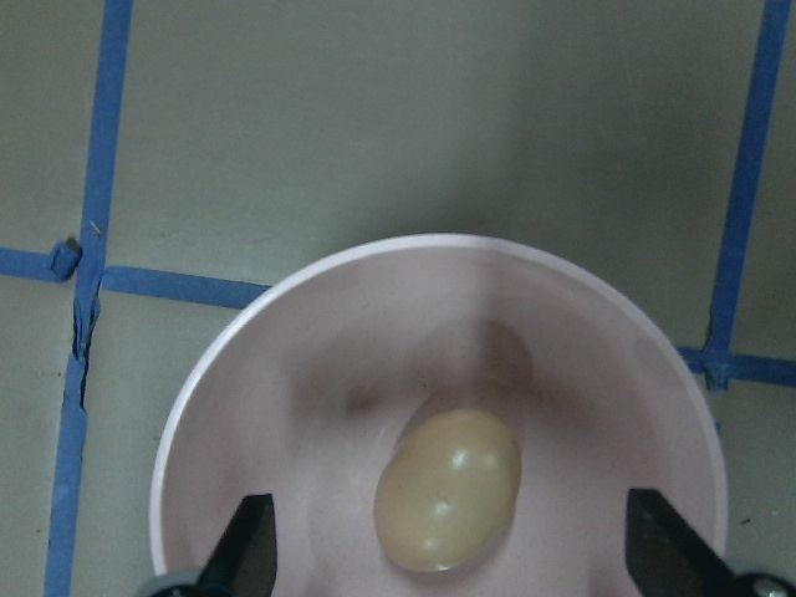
What's the sideways correction so the jaws line up with the egg, in metres?
right by 0.002 meters
